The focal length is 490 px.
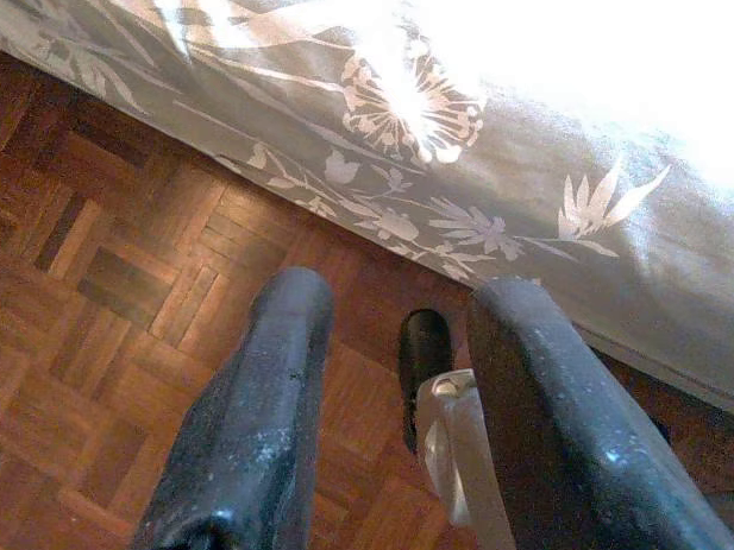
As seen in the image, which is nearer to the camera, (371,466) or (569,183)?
(569,183)

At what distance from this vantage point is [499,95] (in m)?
0.25

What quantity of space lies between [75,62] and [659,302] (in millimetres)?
489

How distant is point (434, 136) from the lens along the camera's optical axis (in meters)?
0.27

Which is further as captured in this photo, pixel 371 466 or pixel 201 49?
pixel 371 466

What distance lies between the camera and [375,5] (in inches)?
9.91

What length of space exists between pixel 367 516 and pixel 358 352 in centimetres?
23.6

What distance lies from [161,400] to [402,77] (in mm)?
614

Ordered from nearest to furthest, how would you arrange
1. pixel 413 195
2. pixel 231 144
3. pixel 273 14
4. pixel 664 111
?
1. pixel 664 111
2. pixel 273 14
3. pixel 413 195
4. pixel 231 144

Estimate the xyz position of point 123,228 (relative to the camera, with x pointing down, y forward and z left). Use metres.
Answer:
(-0.069, 0.702, 0.365)

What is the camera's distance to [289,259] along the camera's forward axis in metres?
0.69

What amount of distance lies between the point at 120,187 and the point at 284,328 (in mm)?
736

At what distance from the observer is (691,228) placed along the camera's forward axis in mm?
249

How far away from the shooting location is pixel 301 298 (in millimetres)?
86

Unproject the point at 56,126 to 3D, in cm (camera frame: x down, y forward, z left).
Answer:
(-22.7, 71.3, 47.4)

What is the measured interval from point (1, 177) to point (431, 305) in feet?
2.23

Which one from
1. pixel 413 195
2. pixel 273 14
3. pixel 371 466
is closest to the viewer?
pixel 273 14

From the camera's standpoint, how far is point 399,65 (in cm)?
25.8

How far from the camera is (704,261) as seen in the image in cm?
25.5

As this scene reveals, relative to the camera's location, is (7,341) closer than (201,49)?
No

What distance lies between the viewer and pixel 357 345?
0.68 meters

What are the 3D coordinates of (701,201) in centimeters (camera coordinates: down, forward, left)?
(-3.8, 24.2, -17.1)

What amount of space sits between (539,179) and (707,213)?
85 mm
